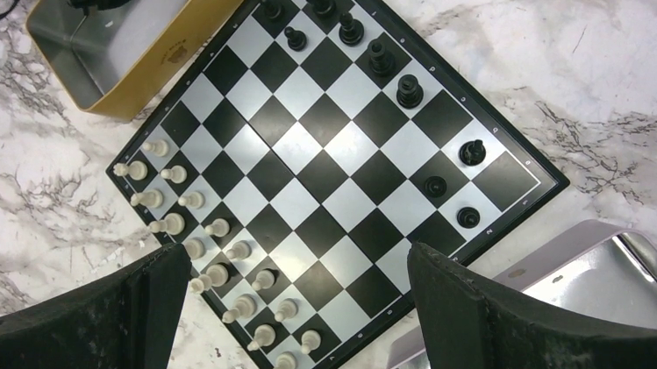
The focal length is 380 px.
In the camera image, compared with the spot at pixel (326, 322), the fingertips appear higher.
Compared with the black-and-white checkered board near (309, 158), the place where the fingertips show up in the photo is lower.
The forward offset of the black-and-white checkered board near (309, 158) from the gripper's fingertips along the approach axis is 0.15 meters.
